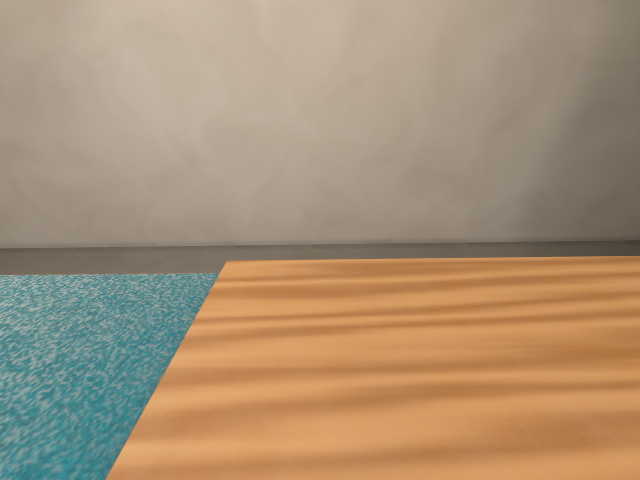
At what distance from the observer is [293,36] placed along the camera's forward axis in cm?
122.2

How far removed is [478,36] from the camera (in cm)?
121.5

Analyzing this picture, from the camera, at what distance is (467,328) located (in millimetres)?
243

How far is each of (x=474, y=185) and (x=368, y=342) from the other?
1.666 m

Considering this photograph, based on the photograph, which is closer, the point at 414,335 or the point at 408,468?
the point at 408,468

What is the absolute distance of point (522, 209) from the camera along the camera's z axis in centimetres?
165.1

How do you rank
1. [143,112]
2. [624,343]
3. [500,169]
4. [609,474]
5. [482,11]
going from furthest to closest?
[500,169], [143,112], [482,11], [624,343], [609,474]

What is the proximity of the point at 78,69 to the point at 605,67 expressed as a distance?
8.512 ft

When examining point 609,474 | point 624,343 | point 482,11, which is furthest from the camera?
point 482,11

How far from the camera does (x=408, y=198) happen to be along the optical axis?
1622 mm

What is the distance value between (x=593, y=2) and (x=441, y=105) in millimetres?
701

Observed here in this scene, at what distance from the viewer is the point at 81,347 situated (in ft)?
0.819

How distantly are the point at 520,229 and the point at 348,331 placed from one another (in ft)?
6.482

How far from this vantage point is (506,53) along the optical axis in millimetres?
1246

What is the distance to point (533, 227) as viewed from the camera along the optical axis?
1.715 metres

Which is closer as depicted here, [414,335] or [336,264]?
[414,335]

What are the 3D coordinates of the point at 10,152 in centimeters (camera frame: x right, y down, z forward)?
(-179.1, -50.6, 150.8)

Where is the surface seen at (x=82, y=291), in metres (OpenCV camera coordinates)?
(-0.292, 0.063, 0.320)

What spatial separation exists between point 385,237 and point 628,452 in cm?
163.3

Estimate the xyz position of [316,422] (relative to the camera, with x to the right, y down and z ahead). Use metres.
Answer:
(-0.002, 0.124, 0.178)

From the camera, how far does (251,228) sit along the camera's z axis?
1.742 metres

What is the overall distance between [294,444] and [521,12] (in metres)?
1.783

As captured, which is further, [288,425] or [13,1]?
[13,1]
